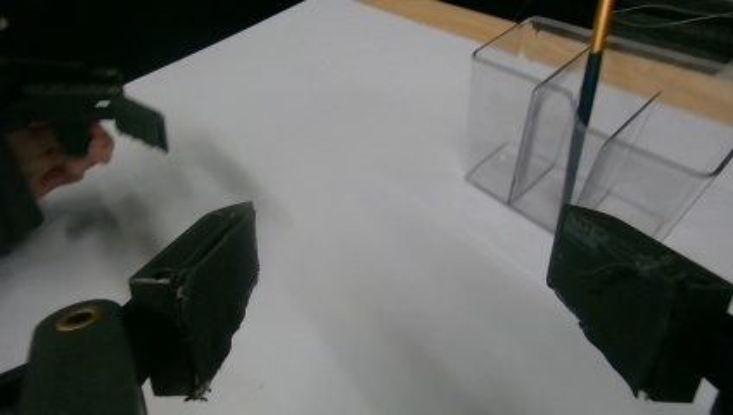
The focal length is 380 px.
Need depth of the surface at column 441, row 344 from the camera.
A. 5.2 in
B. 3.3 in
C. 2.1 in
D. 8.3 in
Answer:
D
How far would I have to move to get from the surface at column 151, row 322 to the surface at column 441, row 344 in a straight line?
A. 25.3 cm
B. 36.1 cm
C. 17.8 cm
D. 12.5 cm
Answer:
C
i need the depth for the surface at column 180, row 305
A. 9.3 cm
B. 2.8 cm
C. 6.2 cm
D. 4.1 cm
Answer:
C
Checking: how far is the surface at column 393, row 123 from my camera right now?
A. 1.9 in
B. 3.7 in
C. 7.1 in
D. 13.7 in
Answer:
D
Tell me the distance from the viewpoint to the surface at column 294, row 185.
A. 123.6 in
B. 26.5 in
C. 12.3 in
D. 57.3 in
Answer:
C
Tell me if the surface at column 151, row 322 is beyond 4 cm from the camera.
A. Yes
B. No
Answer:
A
